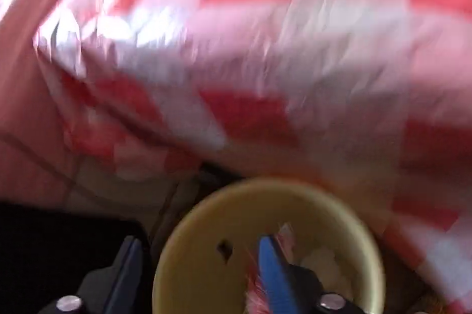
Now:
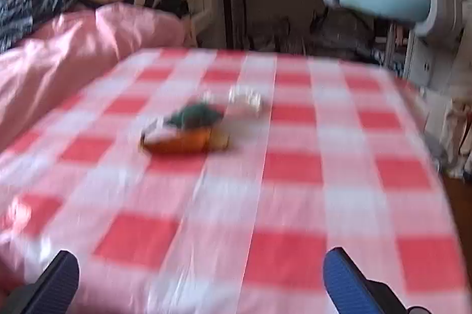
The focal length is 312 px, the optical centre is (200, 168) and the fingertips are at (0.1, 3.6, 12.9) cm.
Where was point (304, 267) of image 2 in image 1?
out of view
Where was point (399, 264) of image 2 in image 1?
out of view
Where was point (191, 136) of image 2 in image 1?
out of view
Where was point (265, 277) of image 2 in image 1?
[436, 3]
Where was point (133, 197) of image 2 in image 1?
out of view
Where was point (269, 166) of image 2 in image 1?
out of view
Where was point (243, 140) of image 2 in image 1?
out of view
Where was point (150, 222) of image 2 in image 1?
out of view
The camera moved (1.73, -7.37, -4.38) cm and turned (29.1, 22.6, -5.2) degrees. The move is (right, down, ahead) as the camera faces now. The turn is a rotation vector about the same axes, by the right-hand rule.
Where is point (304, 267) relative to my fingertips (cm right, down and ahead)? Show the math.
Same point in image 1: out of view, so can't triangulate
Depth by eye ~ 19.3 cm
Right of the camera ~ 7.0 cm
Down from the camera ~ 6.6 cm
Offset = (right, down, depth) - fingertips = (7.0, 6.6, 19.3) - (0.1, 3.6, 12.9) = (6.9, 3.0, 6.4) cm
Would closing now pinch that exact spot? no
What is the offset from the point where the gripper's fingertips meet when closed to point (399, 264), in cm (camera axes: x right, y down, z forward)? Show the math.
Same point in image 1: out of view, so can't triangulate
Depth by eye ~ 17.9 cm
Right of the camera ~ 14.0 cm
Down from the camera ~ 6.8 cm
Offset = (right, down, depth) - fingertips = (14.0, 6.8, 17.9) - (0.1, 3.6, 12.9) = (13.9, 3.2, 5.0) cm
Would closing now pinch that exact spot? no
